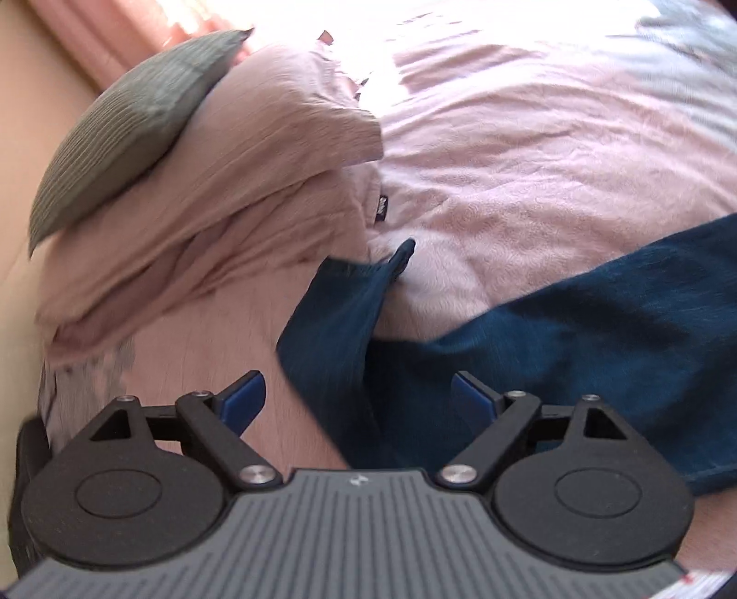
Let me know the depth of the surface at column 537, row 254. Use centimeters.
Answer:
Around 25.8 centimeters.
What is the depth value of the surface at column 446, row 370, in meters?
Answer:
Around 0.235 meters.
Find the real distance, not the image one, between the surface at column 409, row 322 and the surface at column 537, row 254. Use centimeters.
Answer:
Around 12.3 centimeters.
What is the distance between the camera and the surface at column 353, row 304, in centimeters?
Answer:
Around 30.2 centimeters.
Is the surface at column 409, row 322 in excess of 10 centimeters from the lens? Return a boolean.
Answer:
True
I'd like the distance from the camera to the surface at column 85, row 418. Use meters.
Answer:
Around 0.401 meters.
